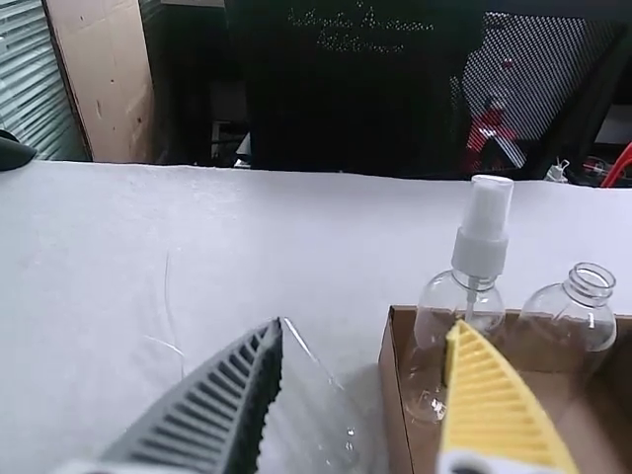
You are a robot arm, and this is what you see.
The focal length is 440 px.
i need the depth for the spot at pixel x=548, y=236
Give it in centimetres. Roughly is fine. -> 51 cm
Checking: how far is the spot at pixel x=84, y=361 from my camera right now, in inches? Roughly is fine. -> 14 in
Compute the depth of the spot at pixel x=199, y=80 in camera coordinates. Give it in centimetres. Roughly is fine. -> 205 cm
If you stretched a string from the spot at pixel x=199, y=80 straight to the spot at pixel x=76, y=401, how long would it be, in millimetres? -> 1950 mm
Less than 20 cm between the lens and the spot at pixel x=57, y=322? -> no
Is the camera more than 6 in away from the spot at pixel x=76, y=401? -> yes
